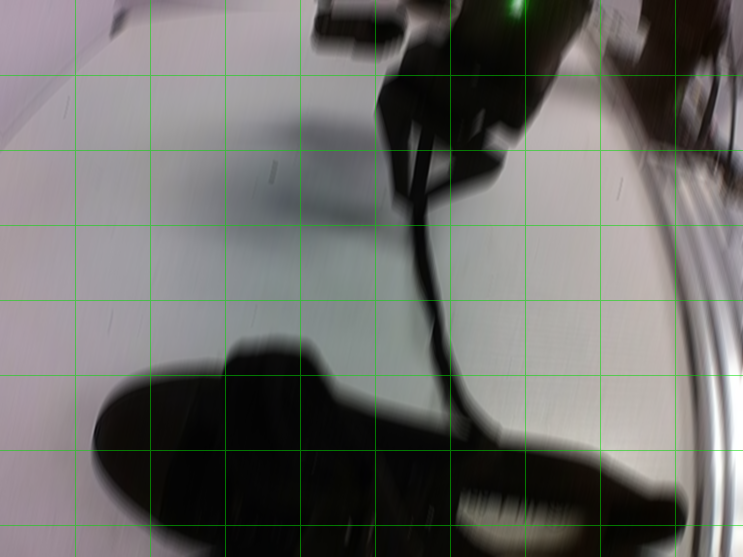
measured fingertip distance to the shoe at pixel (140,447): 10.4 centimetres
